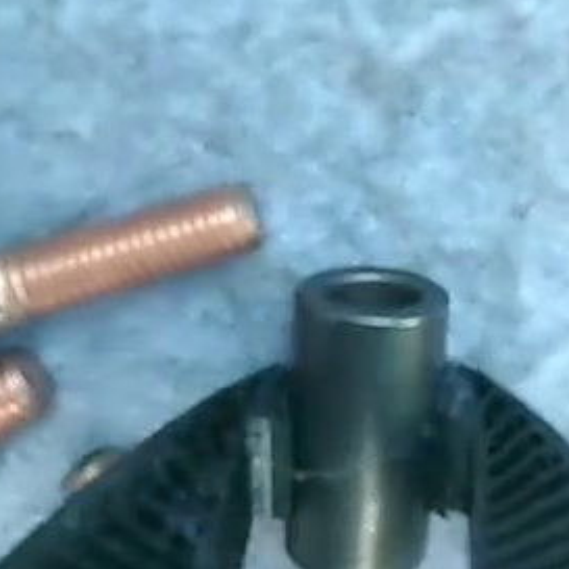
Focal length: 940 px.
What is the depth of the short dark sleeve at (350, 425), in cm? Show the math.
Actual span ≈ 1.6 cm
Opposite edges: (288, 419), (429, 433)
Span in the image = √((429 - 288)² + (433 - 419)²) = 142 px
Depth = focal length × actual span / span in the image = 940 × 1.6 / 142 = 10.6 cm
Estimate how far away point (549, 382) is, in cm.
12.0
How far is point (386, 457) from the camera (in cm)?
10.5
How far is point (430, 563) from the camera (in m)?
0.128
